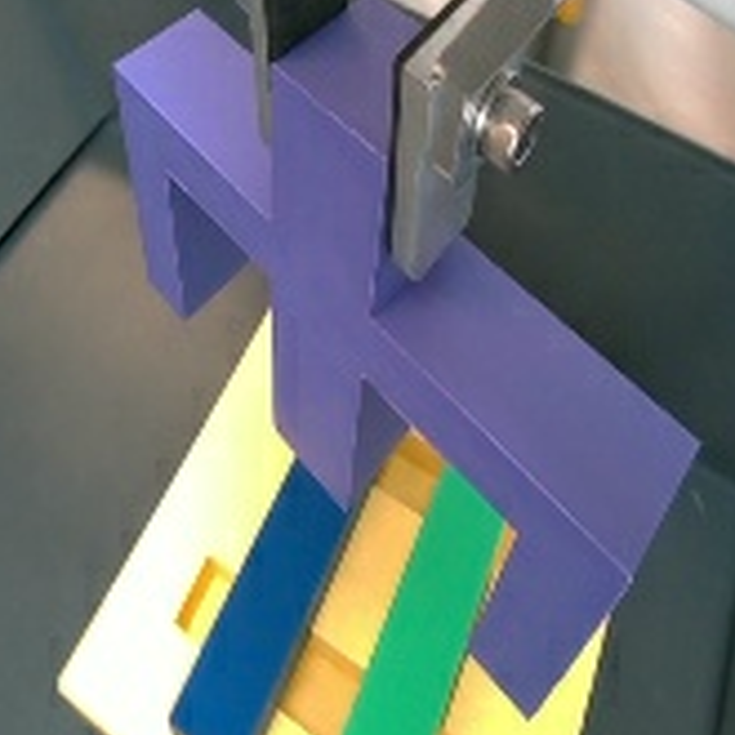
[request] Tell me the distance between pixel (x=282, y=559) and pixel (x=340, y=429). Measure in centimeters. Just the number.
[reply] 17.6
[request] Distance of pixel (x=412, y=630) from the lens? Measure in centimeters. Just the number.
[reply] 33.4
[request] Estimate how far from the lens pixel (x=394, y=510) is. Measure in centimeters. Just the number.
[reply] 38.6
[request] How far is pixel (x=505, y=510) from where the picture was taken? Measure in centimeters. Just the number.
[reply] 14.6
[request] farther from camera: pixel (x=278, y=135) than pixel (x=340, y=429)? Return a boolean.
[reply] False
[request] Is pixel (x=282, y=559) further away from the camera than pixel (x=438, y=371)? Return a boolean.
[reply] True
